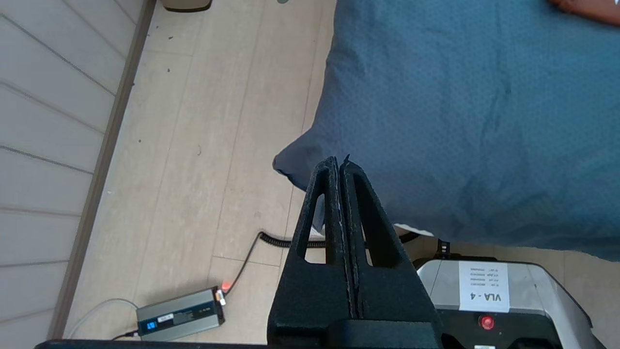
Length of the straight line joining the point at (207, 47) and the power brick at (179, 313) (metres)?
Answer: 0.919 metres
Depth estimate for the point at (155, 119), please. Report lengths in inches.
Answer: 44.5 inches
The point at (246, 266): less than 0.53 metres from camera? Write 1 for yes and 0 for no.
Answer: 0
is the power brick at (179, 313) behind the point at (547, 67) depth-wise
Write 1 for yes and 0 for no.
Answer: 1
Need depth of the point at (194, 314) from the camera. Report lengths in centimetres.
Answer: 85.0 centimetres
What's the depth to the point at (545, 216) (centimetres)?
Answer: 40.2 centimetres
